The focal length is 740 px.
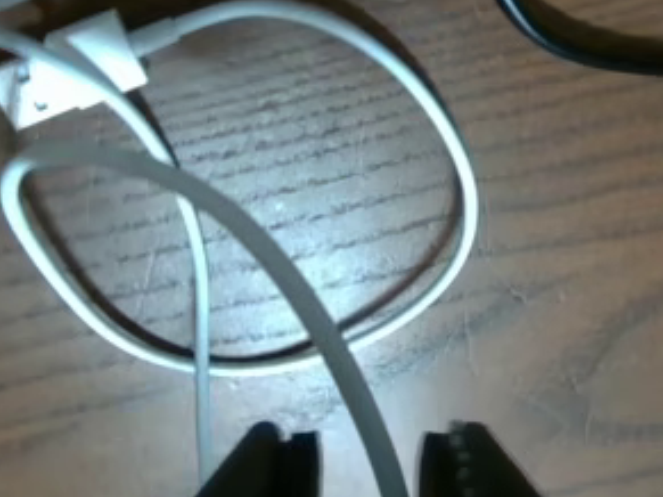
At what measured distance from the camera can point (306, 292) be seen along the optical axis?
6.40 inches

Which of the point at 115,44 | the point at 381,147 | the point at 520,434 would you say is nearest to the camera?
the point at 115,44

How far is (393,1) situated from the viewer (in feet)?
0.454

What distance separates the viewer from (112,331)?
0.162 metres

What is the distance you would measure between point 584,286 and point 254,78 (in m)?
0.096

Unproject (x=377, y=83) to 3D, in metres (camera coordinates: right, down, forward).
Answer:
(0.009, -0.033, 0.146)

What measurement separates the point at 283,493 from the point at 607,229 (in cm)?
11.6

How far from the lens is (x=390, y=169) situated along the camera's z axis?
0.156 meters

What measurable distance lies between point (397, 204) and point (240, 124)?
38mm

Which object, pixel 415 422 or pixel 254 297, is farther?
pixel 415 422

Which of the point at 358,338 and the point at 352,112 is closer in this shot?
the point at 352,112

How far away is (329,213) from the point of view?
15.8cm

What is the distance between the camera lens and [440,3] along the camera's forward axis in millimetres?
140

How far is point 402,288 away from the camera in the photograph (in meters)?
0.171

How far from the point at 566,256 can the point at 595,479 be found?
0.263 feet

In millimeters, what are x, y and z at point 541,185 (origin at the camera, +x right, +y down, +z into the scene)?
(47, -14, 164)

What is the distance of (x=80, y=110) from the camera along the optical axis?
13.9cm

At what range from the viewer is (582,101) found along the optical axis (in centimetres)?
15.6

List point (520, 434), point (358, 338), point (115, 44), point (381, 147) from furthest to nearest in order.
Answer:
point (520, 434) → point (358, 338) → point (381, 147) → point (115, 44)

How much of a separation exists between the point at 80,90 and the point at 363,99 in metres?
0.053

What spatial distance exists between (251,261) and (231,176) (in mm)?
20

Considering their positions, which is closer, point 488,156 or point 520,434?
point 488,156

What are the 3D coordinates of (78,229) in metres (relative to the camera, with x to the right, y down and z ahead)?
(-0.050, -0.004, 0.150)
